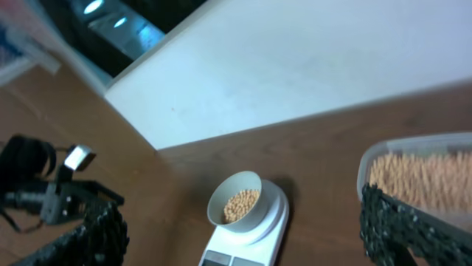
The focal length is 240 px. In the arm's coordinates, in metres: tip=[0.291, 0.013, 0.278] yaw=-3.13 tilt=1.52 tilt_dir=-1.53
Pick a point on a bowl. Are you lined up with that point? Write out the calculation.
Bowl: pixel (245, 180)
Where the gripper would land if lowered vertically: below the image
Error right in the image ~ -0.114 m
Error up in the image ~ 0.321 m
Image right, in the arm's axes = (cos(yaw), sin(yaw)) = (cos(-3.13), sin(-3.13)) = (-1.000, -0.012)
Image up, in the arm's axes = (-sin(yaw), cos(yaw)) = (0.012, -1.000)
Move = error right * image right + error up * image up = -0.114 * (-1.000, -0.012) + 0.321 * (0.012, -1.000) = (0.118, -0.320) m
Target = tip + move = (0.291, 0.013) + (0.118, -0.320) = (0.409, -0.307) m
Distance to move = sqrt(0.118**2 + (-0.320)**2) = 0.341 m
Lined up (within 0.02 m)? 0.341 >= 0.02, so no
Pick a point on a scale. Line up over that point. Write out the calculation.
Scale: pixel (248, 248)
Where the gripper would land if lowered vertically: below the image
Error right in the image ~ -0.142 m
Error up in the image ~ 0.206 m
Image right, in the arm's axes = (cos(yaw), sin(yaw)) = (cos(-3.13), sin(-3.13)) = (-1.000, -0.012)
Image up, in the arm's axes = (-sin(yaw), cos(yaw)) = (0.012, -1.000)
Move = error right * image right + error up * image up = -0.142 * (-1.000, -0.012) + 0.206 * (0.012, -1.000) = (0.144, -0.204) m
Target = tip + move = (0.291, 0.013) + (0.144, -0.204) = (0.435, -0.191) m
Distance to move = sqrt(0.144**2 + (-0.204)**2) = 0.250 m
Lined up already (within 0.02 m)? 0.250 >= 0.02, so no
